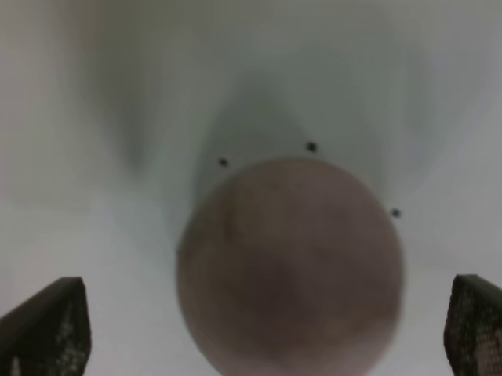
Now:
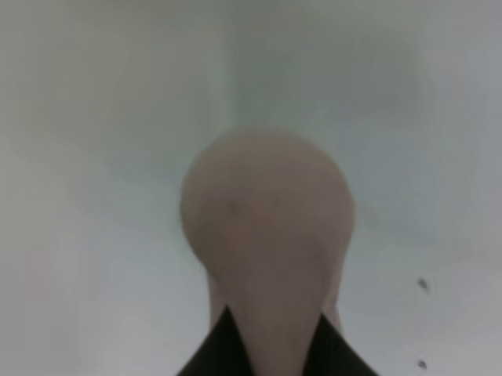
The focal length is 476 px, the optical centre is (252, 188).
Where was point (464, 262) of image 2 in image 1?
[442, 195]
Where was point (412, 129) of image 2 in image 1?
[388, 45]
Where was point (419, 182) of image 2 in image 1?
[395, 105]
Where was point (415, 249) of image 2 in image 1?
[389, 181]
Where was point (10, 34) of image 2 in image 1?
out of view
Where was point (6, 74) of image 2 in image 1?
out of view
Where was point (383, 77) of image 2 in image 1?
out of view
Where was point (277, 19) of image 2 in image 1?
out of view
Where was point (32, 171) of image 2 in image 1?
out of view
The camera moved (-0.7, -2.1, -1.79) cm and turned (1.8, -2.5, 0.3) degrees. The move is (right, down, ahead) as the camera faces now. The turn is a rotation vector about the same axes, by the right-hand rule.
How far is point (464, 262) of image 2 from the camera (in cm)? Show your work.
In image 1: (442, 195)
Lens distortion: small
Corrected for the turn = (442, 195) rotated by (-1.8, 2.5, -0.3) degrees = (467, 209)
Parallax in y = 209 - 262 = -53 px
Pixels from centre = 209 - 188 = 21 px
Depth = (focal length * move down - pixels from centre * move ahead) / parallax = (476 * (-2.1) - 21 * (-1.79)) / (-53) = (-999.6 - (-37.59)) / (-53) = -962.01 / (-53) = 18.2 cm
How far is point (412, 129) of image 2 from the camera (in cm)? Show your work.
In image 1: (388, 45)
Lens distortion: small
Corrected for the turn = (388, 45) rotated by (-1.8, 2.5, -0.3) degrees = (409, 59)
Parallax in y = 59 - 129 = -70 px
Pixels from centre = 59 - 188 = -129 px
Depth = (focal length * move down - pixels from centre * move ahead) / parallax = (476 * (-2.1) - (-129) * (-1.79)) / (-70) = (-999.6 - 230.91) / (-70) = -1230.51 / (-70) = 17.6 cm
